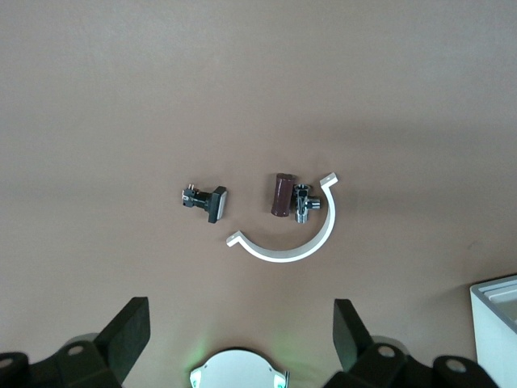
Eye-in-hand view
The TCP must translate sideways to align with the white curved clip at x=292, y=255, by 6.0 cm right.
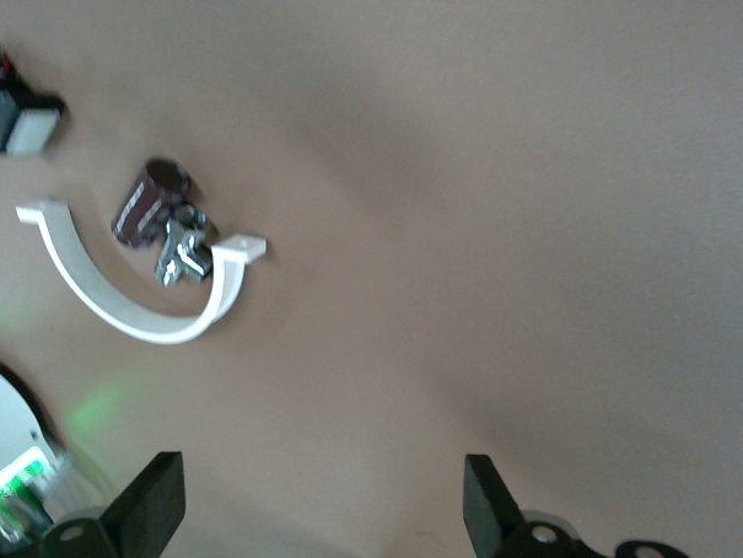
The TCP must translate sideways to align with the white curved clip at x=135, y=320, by 16.0 cm left.
